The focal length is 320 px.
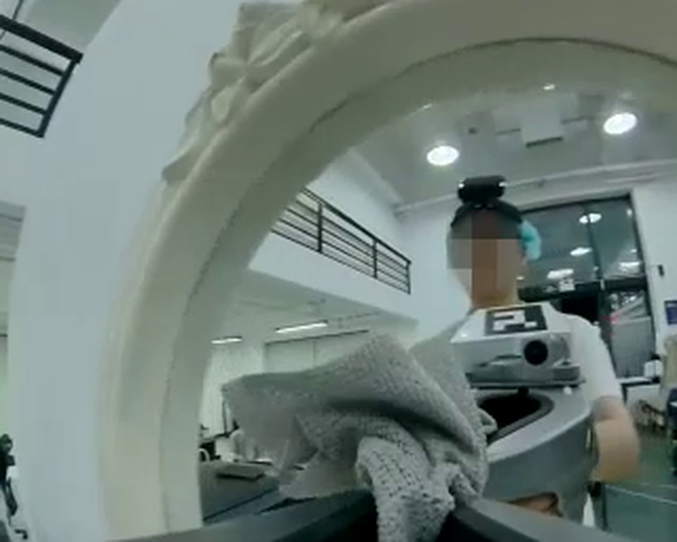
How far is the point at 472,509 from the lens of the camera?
7.1 centimetres

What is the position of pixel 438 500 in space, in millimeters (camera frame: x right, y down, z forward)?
(28, 68, 76)

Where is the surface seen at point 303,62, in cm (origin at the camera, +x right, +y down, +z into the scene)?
(-2.0, -10.0, 14.9)

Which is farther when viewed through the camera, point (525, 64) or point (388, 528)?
point (525, 64)

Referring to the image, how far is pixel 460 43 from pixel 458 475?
179 millimetres

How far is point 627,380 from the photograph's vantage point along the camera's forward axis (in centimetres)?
370.1

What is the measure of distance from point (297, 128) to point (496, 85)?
10.3 cm

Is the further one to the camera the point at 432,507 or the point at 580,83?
the point at 580,83

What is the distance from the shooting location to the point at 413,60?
0.144 metres

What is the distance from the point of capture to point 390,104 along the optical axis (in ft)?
0.548

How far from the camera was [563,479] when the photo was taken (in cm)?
10.5

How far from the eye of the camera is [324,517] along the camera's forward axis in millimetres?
71

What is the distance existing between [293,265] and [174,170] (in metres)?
3.688

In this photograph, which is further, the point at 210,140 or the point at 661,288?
the point at 661,288

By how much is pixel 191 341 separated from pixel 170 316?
0.026 m

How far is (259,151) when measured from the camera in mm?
175

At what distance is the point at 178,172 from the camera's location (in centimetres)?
18.0
